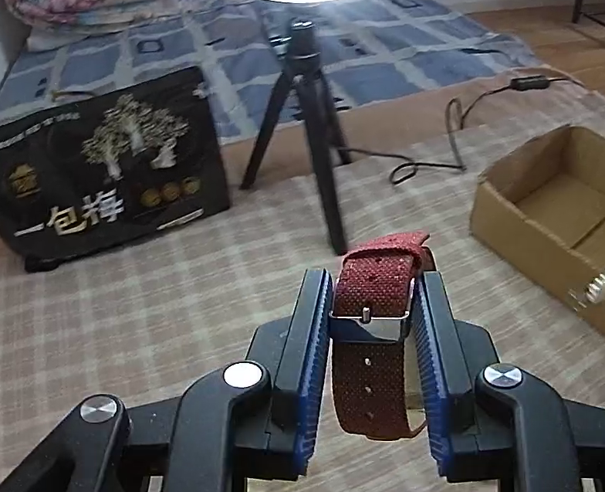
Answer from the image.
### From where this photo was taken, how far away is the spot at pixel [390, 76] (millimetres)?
The spot at pixel [390, 76] sits about 691 mm away.

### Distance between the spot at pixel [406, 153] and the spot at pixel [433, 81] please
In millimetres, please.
Somewhere around 224 mm.

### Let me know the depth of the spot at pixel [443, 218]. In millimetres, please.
Estimated at 443 mm.

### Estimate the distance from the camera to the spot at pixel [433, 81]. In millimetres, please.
The spot at pixel [433, 81] sits about 671 mm away.

